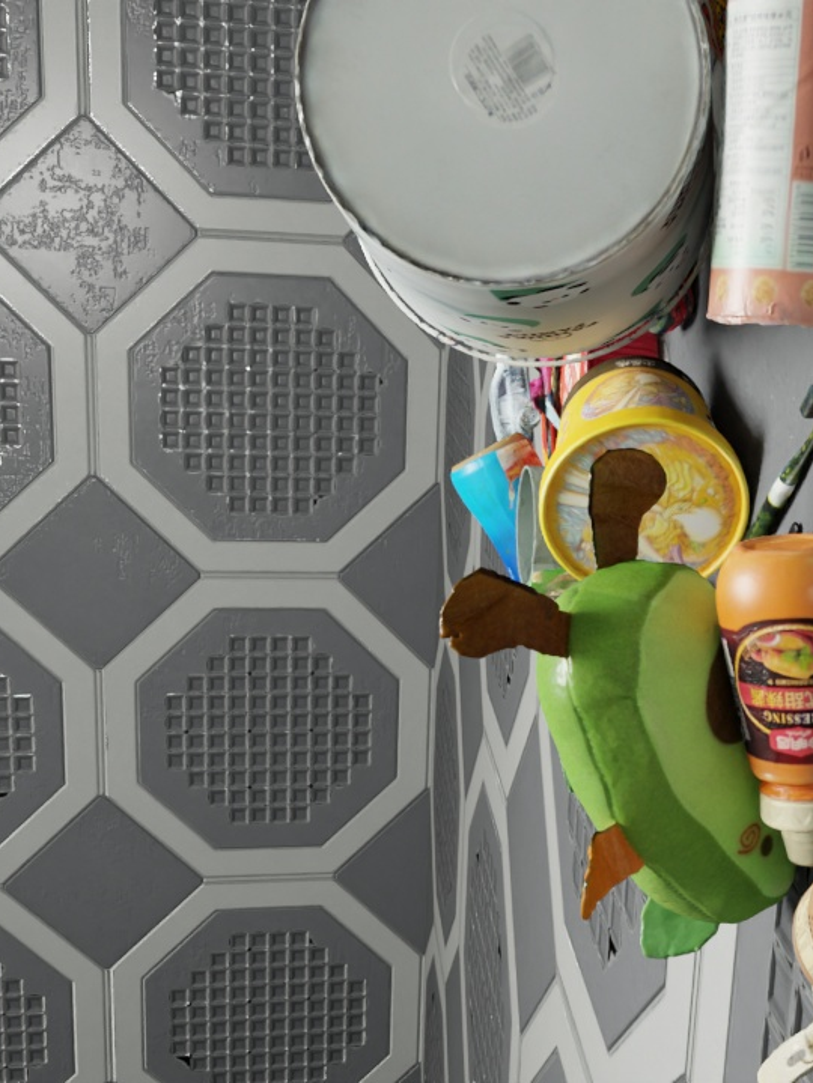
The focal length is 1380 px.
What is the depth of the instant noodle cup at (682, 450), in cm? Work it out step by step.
Edges: (646, 358), (646, 559)
Real size: about 11.9 cm
Apparent size = 559 - 358 = 201 px
Distance = focal length * real size / apparent size = 1380 * 11.9 / 201 = 81.7 cm
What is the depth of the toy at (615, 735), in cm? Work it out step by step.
Edges: (591, 478), (791, 883)
Real size: about 21.6 cm
Apparent size = sqrt((791 - 591)^2 + (883 - 478)^2) = 452 px
Distance = focal length * real size / apparent size = 1380 * 21.6 / 452 = 65.9 cm
